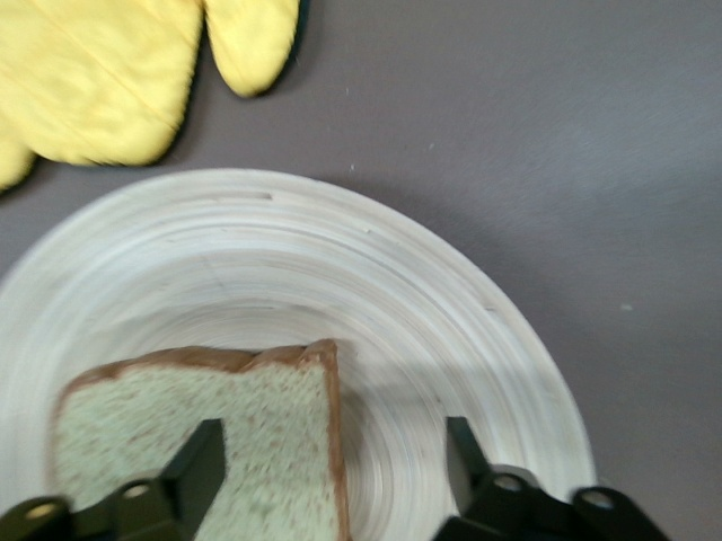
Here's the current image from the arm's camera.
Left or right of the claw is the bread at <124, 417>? left
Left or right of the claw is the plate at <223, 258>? left
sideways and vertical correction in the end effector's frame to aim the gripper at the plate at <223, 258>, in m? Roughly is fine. left 0.06 meters and up 0.06 meters
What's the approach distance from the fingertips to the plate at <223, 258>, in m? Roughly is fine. 0.05 meters
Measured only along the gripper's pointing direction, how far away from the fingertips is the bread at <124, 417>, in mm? 36 millimeters
